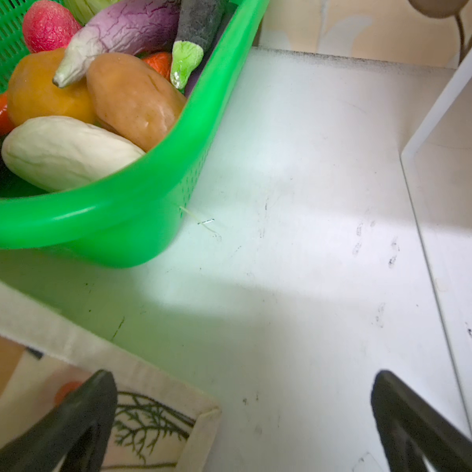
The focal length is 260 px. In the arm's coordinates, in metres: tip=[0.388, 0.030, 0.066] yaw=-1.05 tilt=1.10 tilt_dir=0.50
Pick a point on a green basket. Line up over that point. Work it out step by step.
Green basket: at (110, 222)
Going straight down, the gripper lands at: (237, 405)
Offset right in the image ≈ -0.047 m
Offset up in the image ≈ 0.043 m
Image right, in the arm's axes = (cos(yaw), sin(yaw)) = (cos(-1.05), sin(-1.05)) = (0.498, -0.867)
Image up, in the arm's axes = (-sin(yaw), cos(yaw)) = (0.867, 0.498)
Move = offset right × image right + offset up × image up = -0.047 × (0.498, -0.867) + 0.043 × (0.867, 0.498) = (0.014, 0.062) m
Goal = tip + move = (0.388, 0.030) + (0.014, 0.062) = (0.402, 0.092) m
Distance to move = √(0.014² + 0.062²) = 0.064 m
Already lined up (within 0.02 m)? 0.064 ≥ 0.02, so no
